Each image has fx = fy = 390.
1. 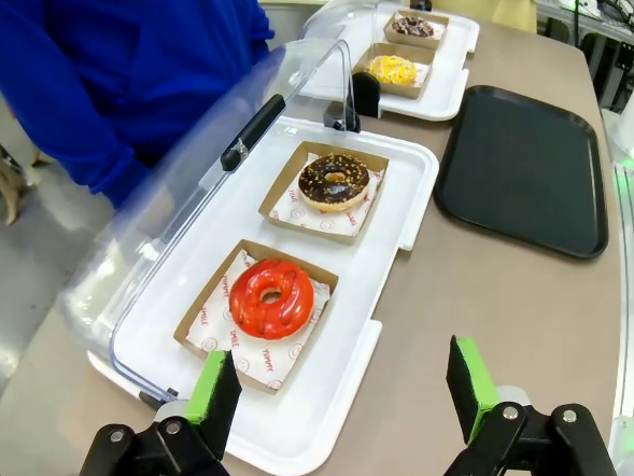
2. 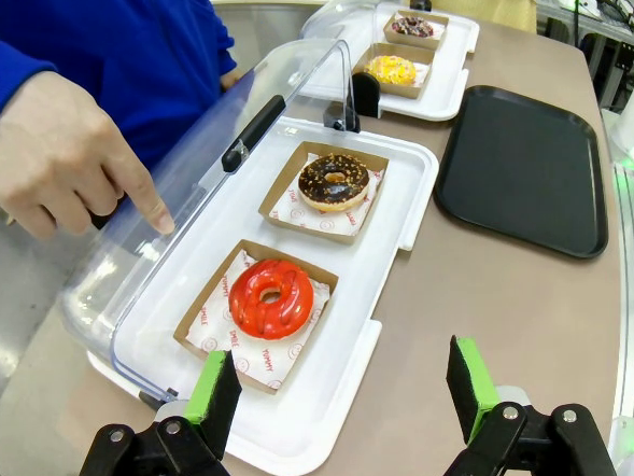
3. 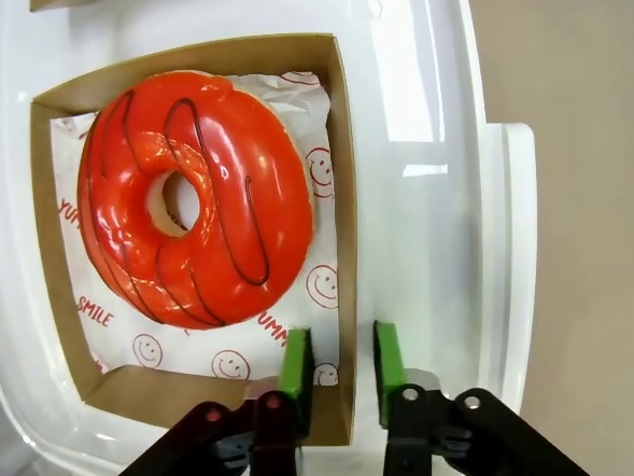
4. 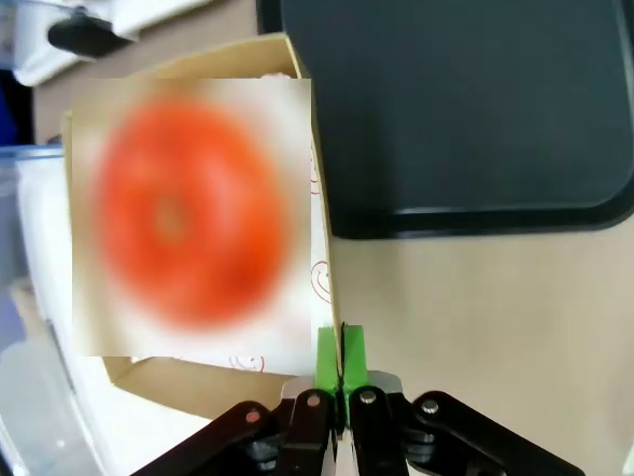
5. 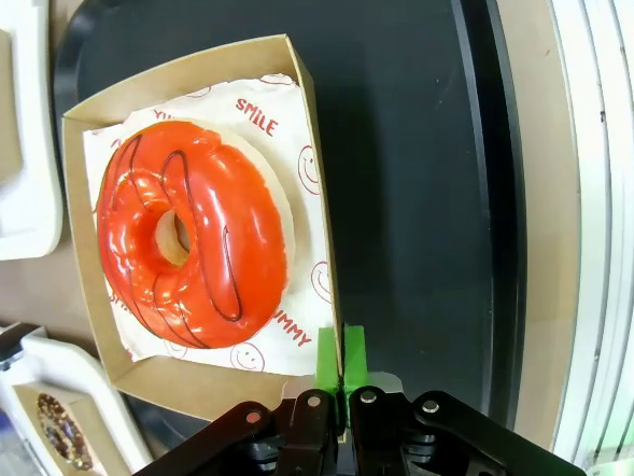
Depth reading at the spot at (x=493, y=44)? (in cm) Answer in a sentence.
The spot at (x=493, y=44) appears at a camera distance of 14.1 cm.
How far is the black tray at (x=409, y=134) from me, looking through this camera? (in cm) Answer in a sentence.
Along the camera's viewing axis, the black tray at (x=409, y=134) is 16.8 cm out.
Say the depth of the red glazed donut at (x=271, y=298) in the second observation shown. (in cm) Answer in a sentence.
The distance from the camera to the red glazed donut at (x=271, y=298) in the second observation shown is 42.2 cm.
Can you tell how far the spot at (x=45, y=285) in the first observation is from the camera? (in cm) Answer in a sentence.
The depth at the spot at (x=45, y=285) in the first observation is 163.1 cm.
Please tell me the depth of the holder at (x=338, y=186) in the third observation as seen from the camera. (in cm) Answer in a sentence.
The distance from the camera to the holder at (x=338, y=186) in the third observation is 13.6 cm.
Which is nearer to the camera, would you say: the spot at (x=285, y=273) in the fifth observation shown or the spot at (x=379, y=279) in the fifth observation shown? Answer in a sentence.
Of the spot at (x=285, y=273) in the fifth observation shown and the spot at (x=379, y=279) in the fifth observation shown, the one in front from the camera's view is the spot at (x=285, y=273) in the fifth observation shown.
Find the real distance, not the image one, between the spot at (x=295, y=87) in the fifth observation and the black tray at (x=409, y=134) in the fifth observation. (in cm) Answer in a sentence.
The segment joining the spot at (x=295, y=87) in the fifth observation and the black tray at (x=409, y=134) in the fifth observation has a length of 6.5 cm.
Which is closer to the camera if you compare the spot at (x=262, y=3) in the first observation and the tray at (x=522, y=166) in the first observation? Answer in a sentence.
Between the spot at (x=262, y=3) in the first observation and the tray at (x=522, y=166) in the first observation, the one closer to the camera is the tray at (x=522, y=166) in the first observation.
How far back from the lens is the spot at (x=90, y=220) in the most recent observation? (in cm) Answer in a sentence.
The image puts the spot at (x=90, y=220) in the most recent observation at a depth of 16.4 cm.
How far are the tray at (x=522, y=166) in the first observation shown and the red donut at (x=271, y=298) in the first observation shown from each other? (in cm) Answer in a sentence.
The distance separating the tray at (x=522, y=166) in the first observation shown and the red donut at (x=271, y=298) in the first observation shown is roughly 42.6 cm.
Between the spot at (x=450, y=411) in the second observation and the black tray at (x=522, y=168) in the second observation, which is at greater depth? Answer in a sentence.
For the spot at (x=450, y=411) in the second observation versus the black tray at (x=522, y=168) in the second observation, the deeper object is the black tray at (x=522, y=168) in the second observation.
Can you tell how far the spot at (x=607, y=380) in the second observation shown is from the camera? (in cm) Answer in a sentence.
Along the camera's viewing axis, the spot at (x=607, y=380) in the second observation shown is 34.1 cm out.
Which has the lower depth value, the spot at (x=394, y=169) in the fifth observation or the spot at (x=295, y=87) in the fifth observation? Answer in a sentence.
For the spot at (x=394, y=169) in the fifth observation versus the spot at (x=295, y=87) in the fifth observation, closer to the camera is the spot at (x=295, y=87) in the fifth observation.
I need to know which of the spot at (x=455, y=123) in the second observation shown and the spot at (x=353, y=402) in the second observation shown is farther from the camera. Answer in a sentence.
Of the two, the spot at (x=455, y=123) in the second observation shown and the spot at (x=353, y=402) in the second observation shown, the farther is the spot at (x=455, y=123) in the second observation shown.
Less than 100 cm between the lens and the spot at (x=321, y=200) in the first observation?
Yes
